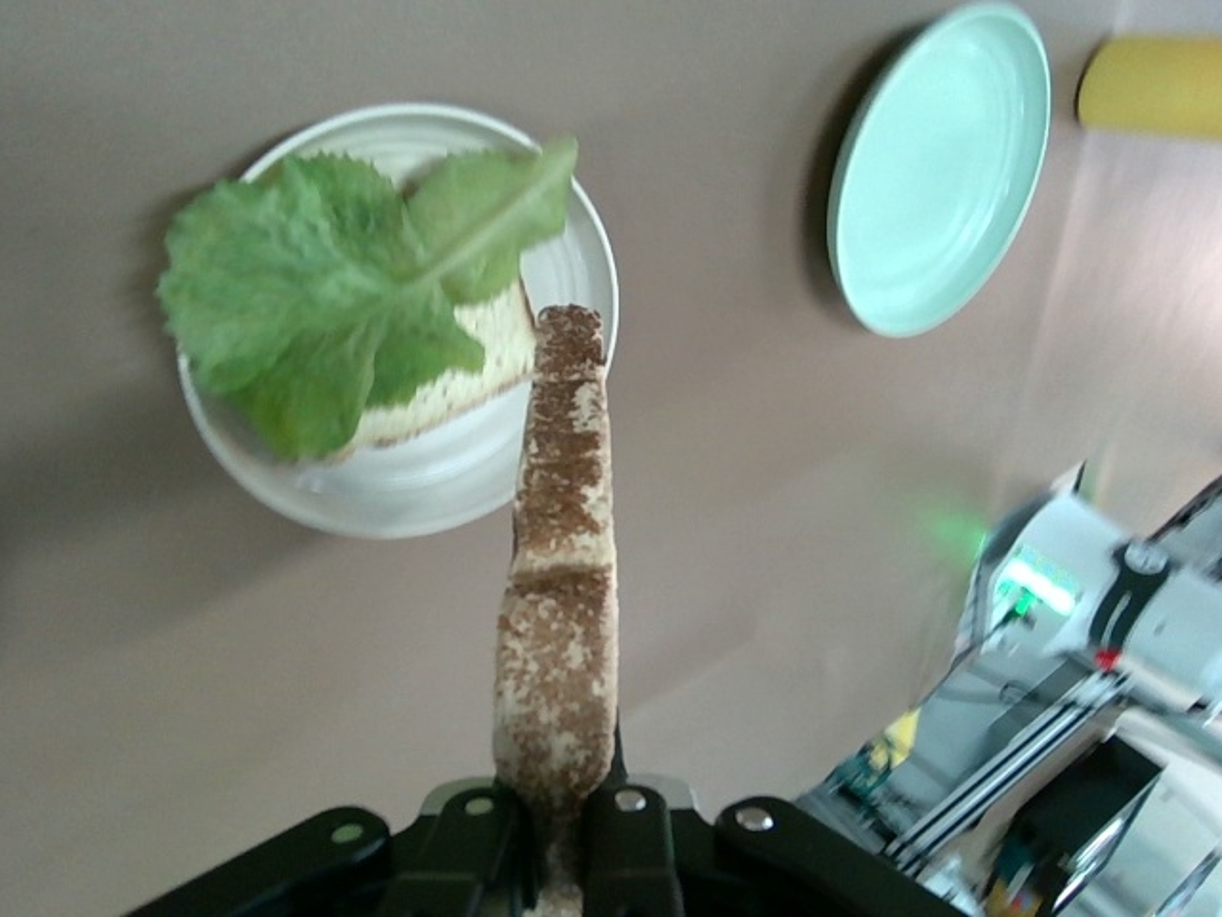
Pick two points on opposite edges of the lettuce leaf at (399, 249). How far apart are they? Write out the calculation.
True size ≈ 18.3 cm
Edge pixels: (189, 365), (578, 152)
Apparent size = √((578 − 189)² + (365 − 152)²) = 443 px
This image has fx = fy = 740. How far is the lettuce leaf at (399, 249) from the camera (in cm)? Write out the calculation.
Depth = focal length × true size ÷ apparent size = 740 × 18.3 ÷ 443 = 30.6 cm
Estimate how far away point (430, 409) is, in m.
0.359
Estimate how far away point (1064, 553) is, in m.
0.803
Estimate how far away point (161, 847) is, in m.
0.408
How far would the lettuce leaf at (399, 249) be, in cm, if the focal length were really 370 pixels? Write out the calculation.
Depth = focal length × true size ÷ apparent size = 370 × 18.3 ÷ 443 = 15.3 cm
